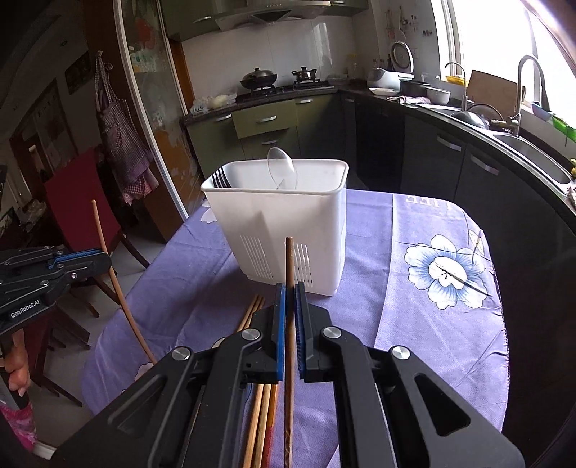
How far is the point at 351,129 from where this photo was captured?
1.57 metres

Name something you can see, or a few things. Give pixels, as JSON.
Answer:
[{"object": "red chair", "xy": [80, 202]}, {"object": "clear spoon", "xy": [283, 172]}]

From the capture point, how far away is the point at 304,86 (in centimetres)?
161.1

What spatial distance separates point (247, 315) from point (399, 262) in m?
0.23

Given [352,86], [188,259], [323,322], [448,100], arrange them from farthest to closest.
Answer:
[352,86] > [448,100] > [188,259] > [323,322]

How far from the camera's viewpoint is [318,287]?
0.27 meters

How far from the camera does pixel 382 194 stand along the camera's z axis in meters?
0.42

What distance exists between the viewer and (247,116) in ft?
4.86

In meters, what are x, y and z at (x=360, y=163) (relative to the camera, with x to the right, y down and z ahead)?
(0.588, -0.589, 1.622)

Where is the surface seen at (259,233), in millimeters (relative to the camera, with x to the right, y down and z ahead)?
(-29, -4, 233)

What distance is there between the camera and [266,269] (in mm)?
281

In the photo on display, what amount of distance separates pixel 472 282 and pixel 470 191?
569 millimetres

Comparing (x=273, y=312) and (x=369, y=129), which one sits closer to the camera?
(x=273, y=312)

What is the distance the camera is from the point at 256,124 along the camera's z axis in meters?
1.53

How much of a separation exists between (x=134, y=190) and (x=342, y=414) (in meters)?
1.62

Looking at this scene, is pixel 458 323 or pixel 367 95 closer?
pixel 458 323

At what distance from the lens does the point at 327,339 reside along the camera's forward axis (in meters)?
0.07

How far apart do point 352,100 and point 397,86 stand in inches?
14.63
